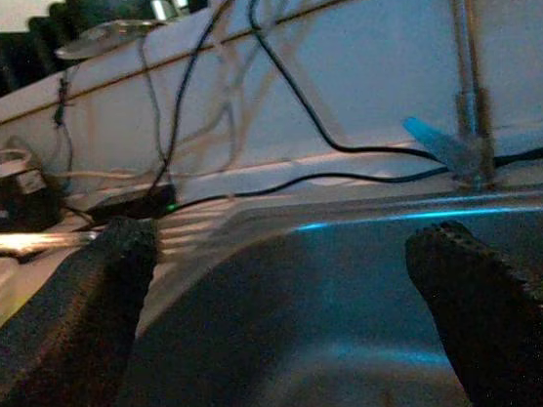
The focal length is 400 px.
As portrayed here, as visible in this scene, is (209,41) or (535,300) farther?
(209,41)

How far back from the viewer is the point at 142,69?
0.523 meters

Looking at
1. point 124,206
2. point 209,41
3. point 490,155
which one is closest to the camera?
point 490,155

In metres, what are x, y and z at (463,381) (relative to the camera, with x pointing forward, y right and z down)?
(0.082, 0.040, 0.037)

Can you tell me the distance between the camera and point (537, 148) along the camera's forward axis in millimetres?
381

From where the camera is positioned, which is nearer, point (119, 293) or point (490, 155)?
point (119, 293)

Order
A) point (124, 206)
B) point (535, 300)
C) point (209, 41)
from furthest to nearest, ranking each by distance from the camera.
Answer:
1. point (124, 206)
2. point (209, 41)
3. point (535, 300)

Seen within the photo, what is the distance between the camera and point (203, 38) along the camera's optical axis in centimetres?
41.5

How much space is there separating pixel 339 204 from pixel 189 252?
0.169 m

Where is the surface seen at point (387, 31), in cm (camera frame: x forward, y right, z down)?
(39.1, 11.4, -17.1)

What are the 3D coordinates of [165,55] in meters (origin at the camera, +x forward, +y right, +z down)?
(0.497, -0.137, -0.191)

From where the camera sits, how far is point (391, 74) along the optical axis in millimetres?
404

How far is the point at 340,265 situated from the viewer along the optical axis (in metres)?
0.407

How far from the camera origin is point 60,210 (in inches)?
28.00

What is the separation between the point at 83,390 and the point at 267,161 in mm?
471

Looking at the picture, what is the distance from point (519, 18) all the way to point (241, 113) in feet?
0.984

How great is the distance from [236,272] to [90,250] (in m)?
0.323

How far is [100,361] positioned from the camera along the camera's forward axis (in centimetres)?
6.7

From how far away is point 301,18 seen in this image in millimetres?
420

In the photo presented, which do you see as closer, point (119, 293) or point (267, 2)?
point (119, 293)

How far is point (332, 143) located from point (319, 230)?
0.293 feet

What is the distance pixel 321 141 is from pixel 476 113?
0.176m

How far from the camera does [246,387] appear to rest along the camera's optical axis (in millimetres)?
395
